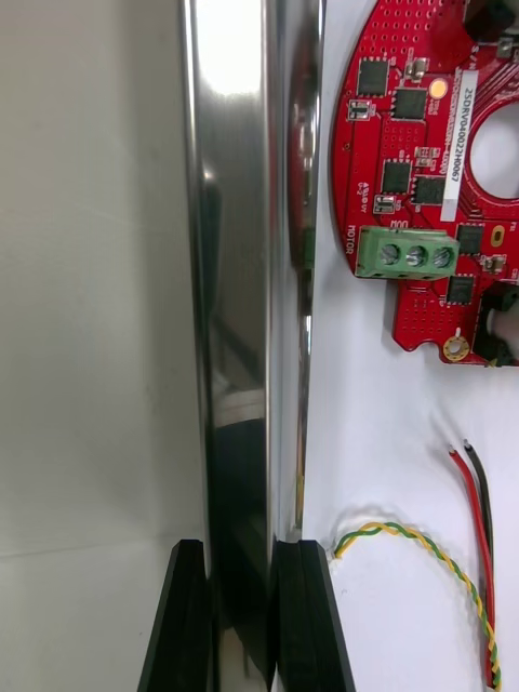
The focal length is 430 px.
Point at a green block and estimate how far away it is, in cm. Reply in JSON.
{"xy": [377, 253], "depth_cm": 8.4}
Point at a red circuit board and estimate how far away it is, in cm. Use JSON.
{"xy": [359, 157], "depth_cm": 8.6}
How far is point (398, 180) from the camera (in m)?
0.088
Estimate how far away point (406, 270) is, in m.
0.086
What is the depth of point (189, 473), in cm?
10.3
